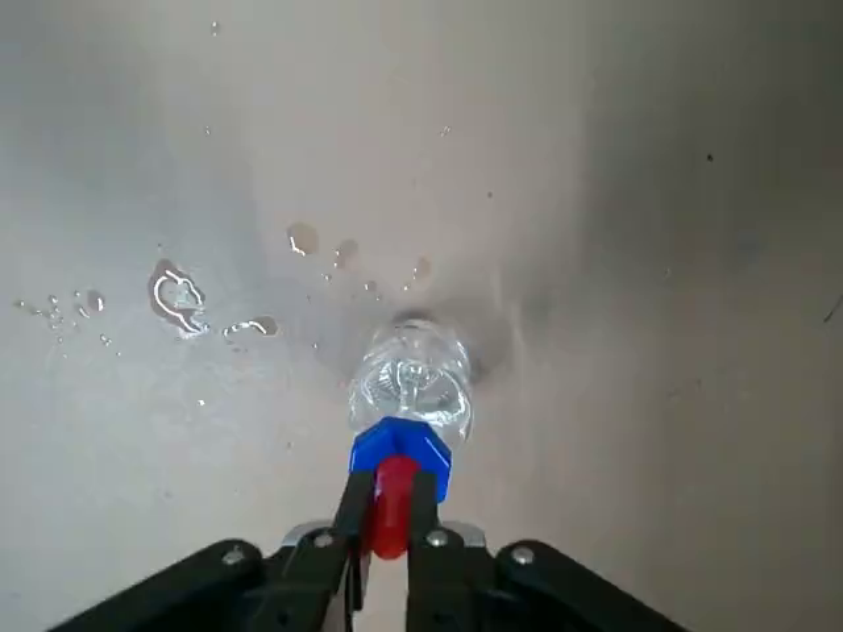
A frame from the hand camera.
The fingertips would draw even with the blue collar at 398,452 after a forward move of 0.6 in.
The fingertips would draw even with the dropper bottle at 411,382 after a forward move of 2.5 in.
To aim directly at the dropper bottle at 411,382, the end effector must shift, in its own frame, up.
